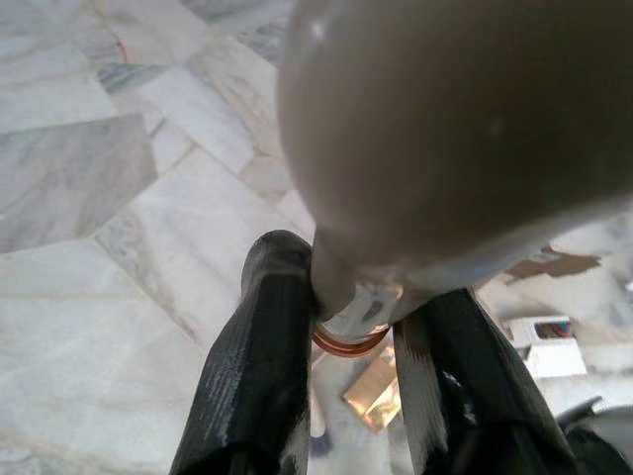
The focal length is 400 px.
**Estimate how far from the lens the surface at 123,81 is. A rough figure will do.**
around 942 millimeters

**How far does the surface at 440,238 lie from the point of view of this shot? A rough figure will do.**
around 81 millimeters

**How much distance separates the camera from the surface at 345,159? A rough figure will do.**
around 78 millimeters

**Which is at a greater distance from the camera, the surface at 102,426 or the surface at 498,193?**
the surface at 102,426

